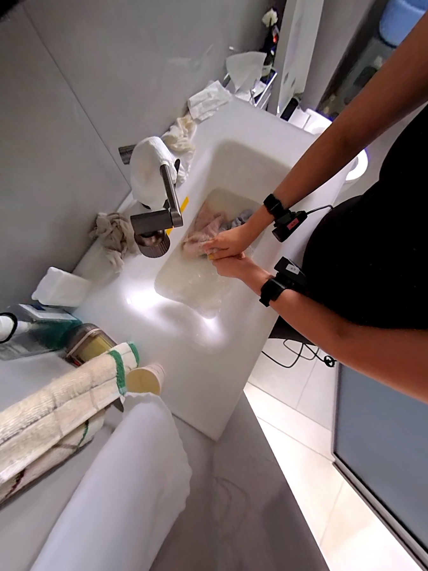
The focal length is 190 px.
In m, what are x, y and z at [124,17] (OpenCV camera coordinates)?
(-0.216, -0.648, 0.461)

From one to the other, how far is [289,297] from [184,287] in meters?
0.320

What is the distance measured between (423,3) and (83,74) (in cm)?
178.1

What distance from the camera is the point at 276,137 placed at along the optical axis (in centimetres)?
54.9

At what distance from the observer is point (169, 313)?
0.506 metres

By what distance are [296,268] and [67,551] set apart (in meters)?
0.401

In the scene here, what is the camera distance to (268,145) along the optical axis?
0.556 meters

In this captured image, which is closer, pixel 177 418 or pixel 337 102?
pixel 177 418

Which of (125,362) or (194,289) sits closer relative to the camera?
(125,362)

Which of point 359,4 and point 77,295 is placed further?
point 359,4

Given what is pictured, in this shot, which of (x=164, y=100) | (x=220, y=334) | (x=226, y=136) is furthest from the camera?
(x=164, y=100)

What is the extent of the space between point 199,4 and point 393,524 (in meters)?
1.945

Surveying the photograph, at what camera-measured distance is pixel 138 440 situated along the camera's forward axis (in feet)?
0.702

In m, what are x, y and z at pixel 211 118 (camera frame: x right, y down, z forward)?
(-0.008, -0.470, 0.535)

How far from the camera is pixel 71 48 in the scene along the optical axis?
1.523 feet

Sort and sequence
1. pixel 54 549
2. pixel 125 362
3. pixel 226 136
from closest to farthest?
pixel 54 549
pixel 125 362
pixel 226 136

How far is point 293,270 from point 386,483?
1171 mm

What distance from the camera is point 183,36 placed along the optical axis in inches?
22.81

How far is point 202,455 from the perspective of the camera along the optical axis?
1.168 ft

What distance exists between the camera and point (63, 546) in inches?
4.78

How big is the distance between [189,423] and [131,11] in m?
0.959

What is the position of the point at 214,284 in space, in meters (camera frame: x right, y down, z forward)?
(0.002, -0.004, 0.565)

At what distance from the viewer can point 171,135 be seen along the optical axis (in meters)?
0.465
